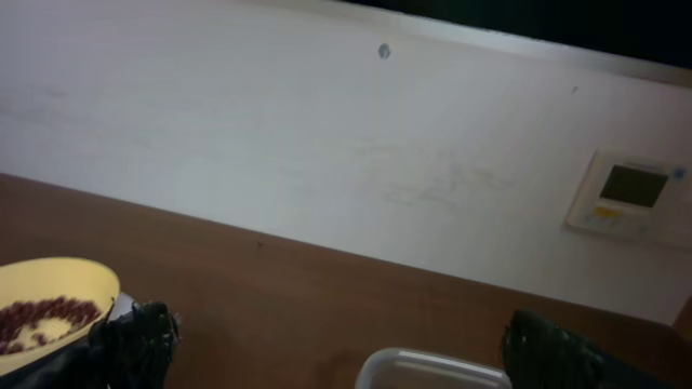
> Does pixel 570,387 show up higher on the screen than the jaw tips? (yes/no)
No.
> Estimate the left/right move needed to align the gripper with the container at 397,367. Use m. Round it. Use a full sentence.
The sideways correction needed to align the end effector with the container at 397,367 is 0.05 meters right.
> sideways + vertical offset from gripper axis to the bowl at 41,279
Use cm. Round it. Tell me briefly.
It's 28 centimeters left and 13 centimeters down.
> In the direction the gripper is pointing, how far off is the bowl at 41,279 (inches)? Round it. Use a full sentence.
Only counting the approach direction, the bowl at 41,279 is forward of the fingertip plane by 7 inches.
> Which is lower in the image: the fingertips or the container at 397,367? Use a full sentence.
The container at 397,367 is lower in the image.
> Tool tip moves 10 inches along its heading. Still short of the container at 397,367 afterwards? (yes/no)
No
